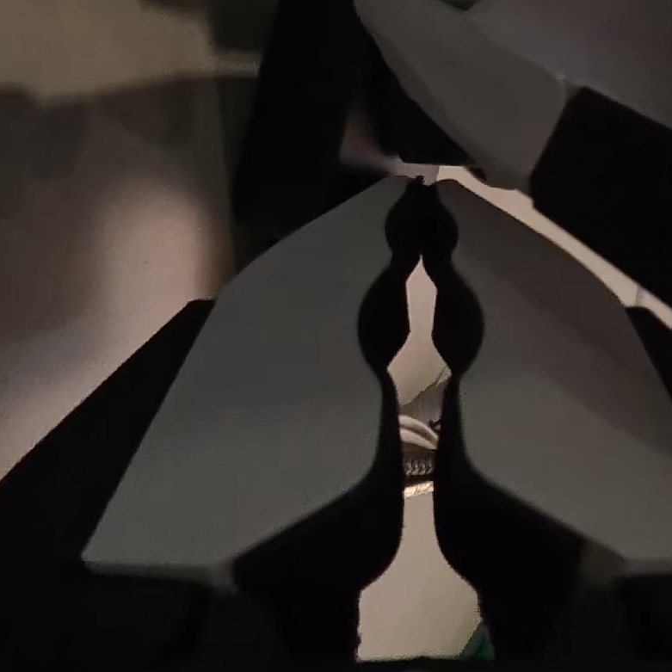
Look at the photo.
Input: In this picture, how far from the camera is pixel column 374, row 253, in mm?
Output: 107mm
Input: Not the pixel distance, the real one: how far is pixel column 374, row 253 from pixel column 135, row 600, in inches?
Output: 2.3in
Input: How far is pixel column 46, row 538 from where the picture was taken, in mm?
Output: 75mm
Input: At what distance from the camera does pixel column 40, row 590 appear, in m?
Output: 0.071m
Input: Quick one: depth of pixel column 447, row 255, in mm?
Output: 109mm
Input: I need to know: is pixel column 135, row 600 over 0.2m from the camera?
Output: no
